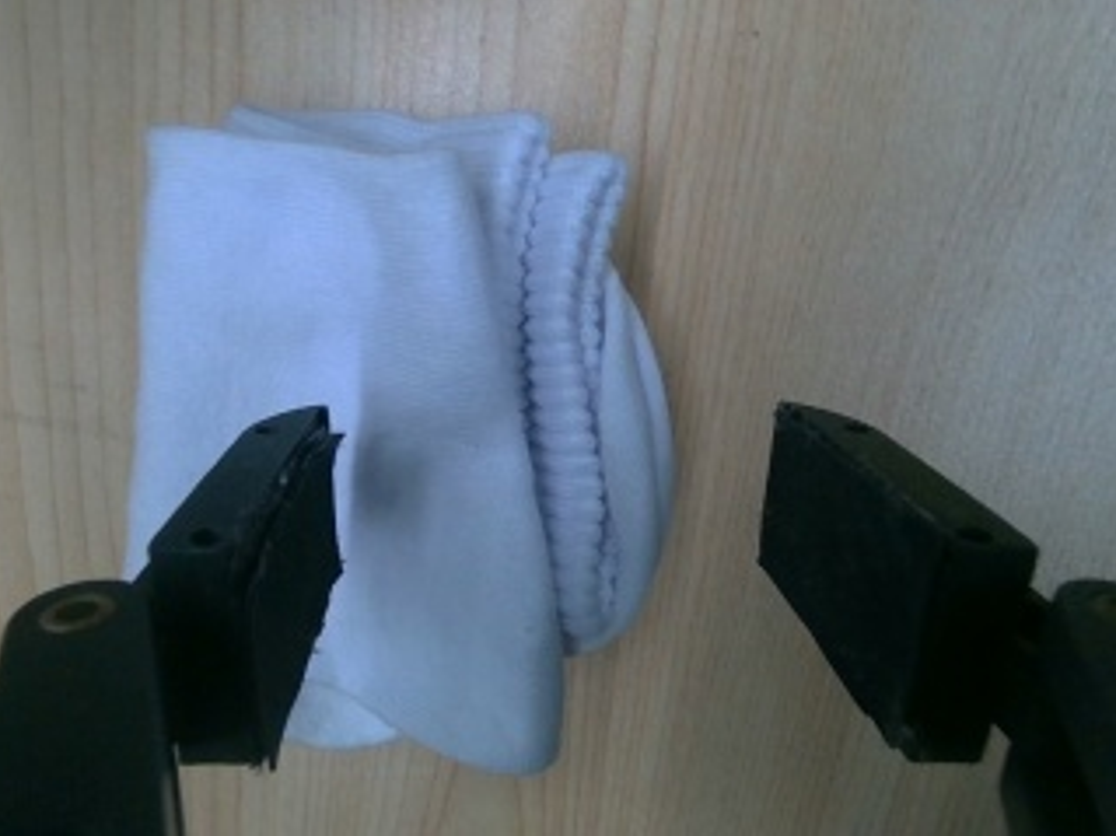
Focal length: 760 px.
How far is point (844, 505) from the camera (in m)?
0.082
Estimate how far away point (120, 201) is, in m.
0.144
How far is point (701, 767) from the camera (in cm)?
14.9
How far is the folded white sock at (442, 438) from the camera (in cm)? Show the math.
True span ≈ 8.1 cm
Edges: (137, 424), (668, 450)
Span in pixels = √((668 − 137)² + (450 − 424)²) = 532 px
Distance from the camera = focal length × true span / span in pixels = 760 × 8.1 / 532 = 11.6 cm
